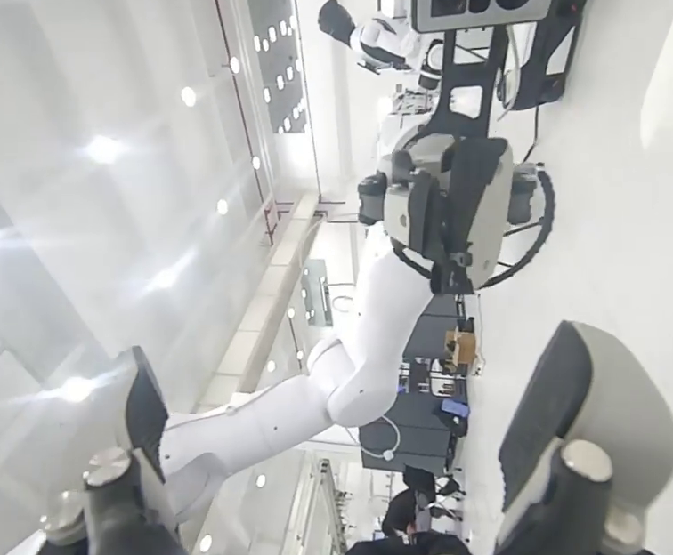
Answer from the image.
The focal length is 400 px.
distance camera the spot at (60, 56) 4.59 metres
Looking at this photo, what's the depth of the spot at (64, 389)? 4.43 metres
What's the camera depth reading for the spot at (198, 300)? 6.23 metres
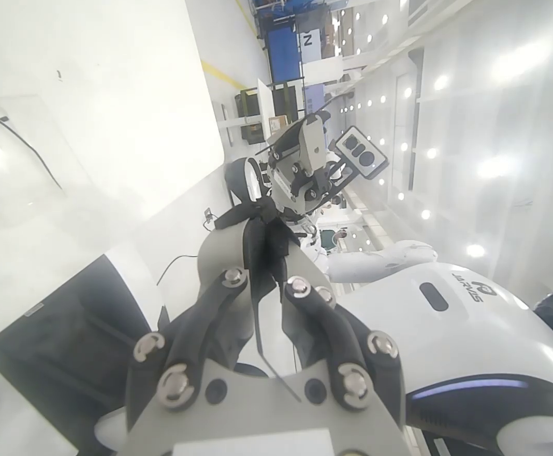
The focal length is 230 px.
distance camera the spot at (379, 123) 6.53 metres
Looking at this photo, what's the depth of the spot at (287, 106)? 3.19 metres
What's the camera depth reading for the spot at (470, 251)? 4.64 metres
